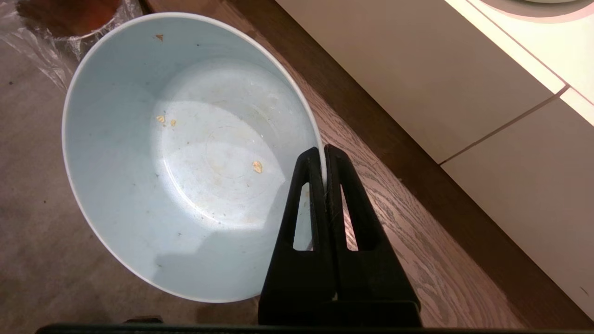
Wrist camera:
### Let me check the distance from the spot at pixel (x=389, y=214) to the spot at pixel (x=67, y=227). Report lengths in cm.
78.1 centimeters

### Depth estimate for the spot at pixel (x=390, y=140), please. Report lengths in cm.
75.8 centimeters

### I need the actual distance from the spot at pixel (x=590, y=144) to the spot at pixel (x=390, y=140), not the on-screen one. Report lengths in cm.
44.7 centimeters

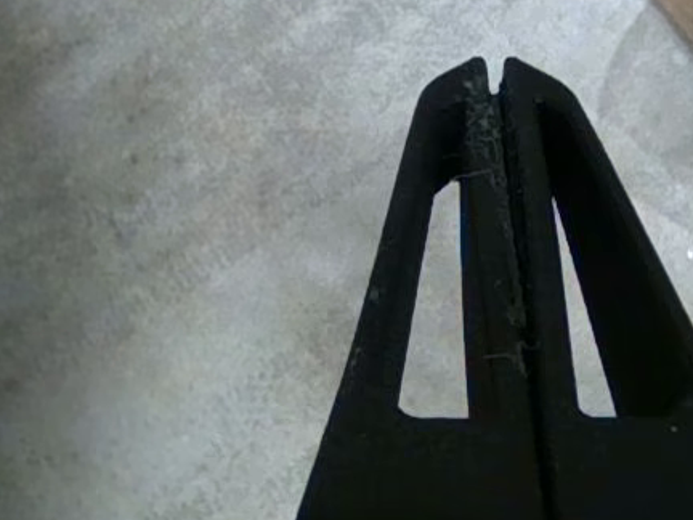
### Let me check the distance from the spot at pixel (x=172, y=82) to the spot at pixel (x=125, y=220). Report lengths in cm.
10.8 centimeters

### Depth estimate for the spot at pixel (x=172, y=82), please. Report lengths in cm.
77.7 centimeters

### I need the actual distance from the spot at pixel (x=369, y=130) to the spot at pixel (x=180, y=426), not the on-screen one. Report lengths in cm.
24.5 centimeters

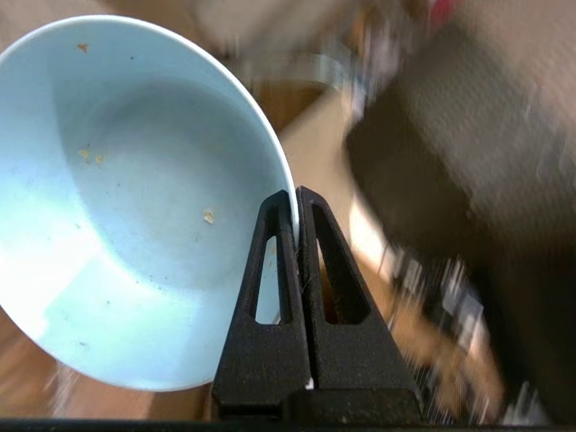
### Let me check the distance from the spot at pixel (x=386, y=278) to the spot at pixel (x=393, y=134). Report lengths in cm.
22.5 centimeters

### Depth estimate for the spot at pixel (x=563, y=201), please. Report lengths in cm.
51.1 centimeters

### I need the actual distance from the spot at pixel (x=254, y=21) to the spot at pixel (x=508, y=196), not the on-screen one. Report lengths in cm.
127.9 centimeters

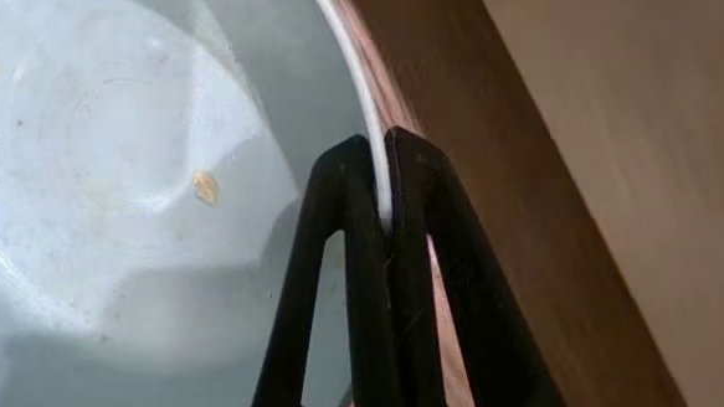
### Let me check the distance from the spot at pixel (x=606, y=159) to the spot at pixel (x=488, y=165). Report lengths in cm.
17.2 centimeters

### Depth estimate for the spot at pixel (x=713, y=125), please. Report lengths in cm.
33.4 centimeters

### I need the actual distance from the spot at pixel (x=681, y=295) to the spot at pixel (x=635, y=323), not the on-screen one. Report lengths in cm.
19.1 centimeters

